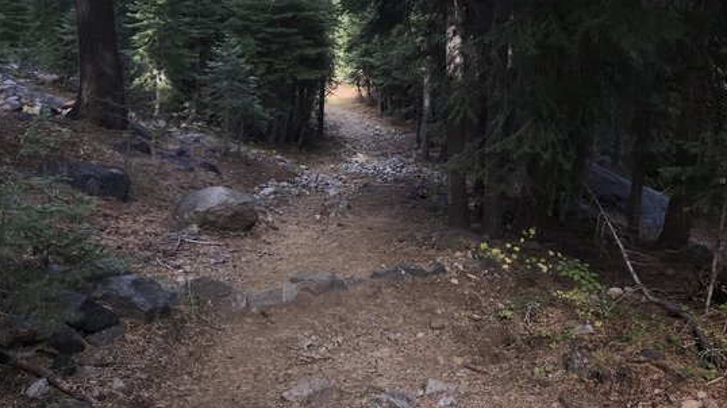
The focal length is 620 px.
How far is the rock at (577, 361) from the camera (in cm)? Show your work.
Edge pixels: (575, 345), (575, 375)
Actual span ≈ 28.7 cm
Span in pixels = 375 - 345 = 30 px
Distance from the camera = focal length · actual span / span in pixels = 620 · 28.7 / 30 = 593.1 cm
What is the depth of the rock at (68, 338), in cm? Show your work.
Edge pixels: (45, 342), (85, 342)
Actual span ≈ 31.7 cm
Span in pixels = 85 - 45 = 40 px
Distance from the camera = focal length · actual span / span in pixels = 620 · 31.7 / 40 = 491.4 cm
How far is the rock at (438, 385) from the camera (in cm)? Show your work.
Edge pixels: (424, 388), (456, 387)
Actual span ≈ 29.6 cm
Span in pixels = √((456 - 424)² + (388 - 387)²) = 32 px
Distance from the camera = focal length · actual span / span in pixels = 620 · 29.6 / 32 = 573.5 cm
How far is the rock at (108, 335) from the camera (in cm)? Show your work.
Edge pixels: (87, 342), (126, 327)
Actual span ≈ 36.7 cm
Span in pixels = √((126 - 87)² + (342 - 327)²) = 42 px
Distance from the camera = focal length · actual span / span in pixels = 620 · 36.7 / 42 = 541.8 cm
